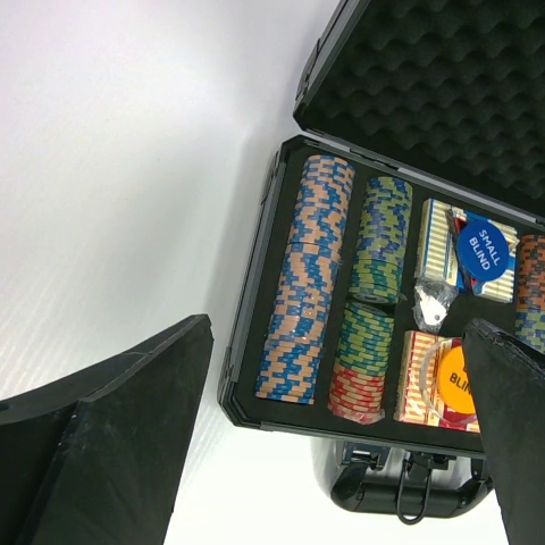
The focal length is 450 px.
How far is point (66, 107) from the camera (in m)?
0.32
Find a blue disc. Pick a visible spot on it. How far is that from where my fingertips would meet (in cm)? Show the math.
Where the fingertips would meet: pixel (334, 330), depth ≈ 14.9 cm
Blue disc: pixel (483, 252), depth ≈ 34.6 cm
Forward = object depth - fingertip depth = 34.6 - 14.9 = 19.7 cm
Right of the fingertips ≈ 11.7 cm
Down from the fingertips ≈ -3.5 cm
Straight-line distance = sqrt(forward^2 + right^2 + down^2) = sqrt(19.7^2 + 11.7^2 + (-3.5)^2) = 23.2 cm
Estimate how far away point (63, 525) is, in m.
0.07
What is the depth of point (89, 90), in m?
0.33
